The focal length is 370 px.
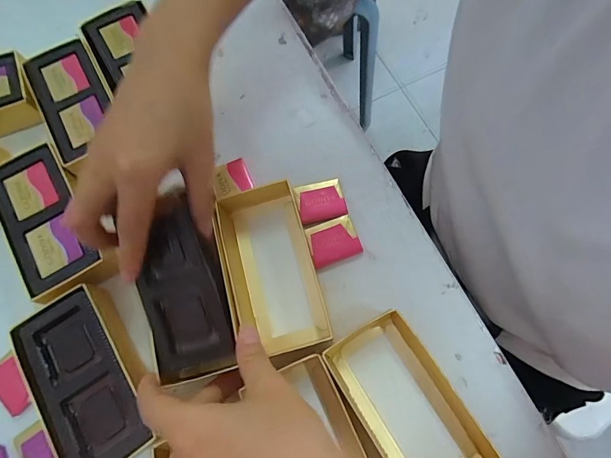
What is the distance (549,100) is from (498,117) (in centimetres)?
3.1

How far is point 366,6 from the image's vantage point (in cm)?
76.0

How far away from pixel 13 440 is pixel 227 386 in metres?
0.152

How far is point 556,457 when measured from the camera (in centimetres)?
24.4

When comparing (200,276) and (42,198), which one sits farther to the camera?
(42,198)

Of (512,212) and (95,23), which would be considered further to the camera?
(95,23)

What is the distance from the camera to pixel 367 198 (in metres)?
0.303

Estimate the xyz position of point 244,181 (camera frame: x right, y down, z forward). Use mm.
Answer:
(-50, -39, 306)

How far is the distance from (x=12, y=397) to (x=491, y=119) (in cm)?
37.5

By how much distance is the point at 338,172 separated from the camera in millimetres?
309

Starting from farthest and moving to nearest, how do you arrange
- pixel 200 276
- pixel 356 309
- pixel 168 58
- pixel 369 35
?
pixel 369 35, pixel 356 309, pixel 200 276, pixel 168 58

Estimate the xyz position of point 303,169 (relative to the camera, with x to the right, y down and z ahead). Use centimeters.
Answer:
(-0.1, -4.9, 31.1)

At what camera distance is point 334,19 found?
722mm

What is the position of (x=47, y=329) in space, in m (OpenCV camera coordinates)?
(-0.174, 0.068, 0.252)

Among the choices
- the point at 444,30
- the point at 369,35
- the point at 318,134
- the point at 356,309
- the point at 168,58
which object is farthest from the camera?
the point at 444,30

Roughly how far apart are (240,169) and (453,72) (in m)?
0.174

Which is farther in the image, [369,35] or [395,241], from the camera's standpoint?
[369,35]

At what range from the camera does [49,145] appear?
296 millimetres

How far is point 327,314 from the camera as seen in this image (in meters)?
0.277

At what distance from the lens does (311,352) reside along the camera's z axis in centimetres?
23.8

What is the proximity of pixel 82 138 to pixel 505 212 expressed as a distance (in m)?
0.328

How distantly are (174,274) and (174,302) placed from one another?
0.019 m

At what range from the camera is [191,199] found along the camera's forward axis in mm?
238
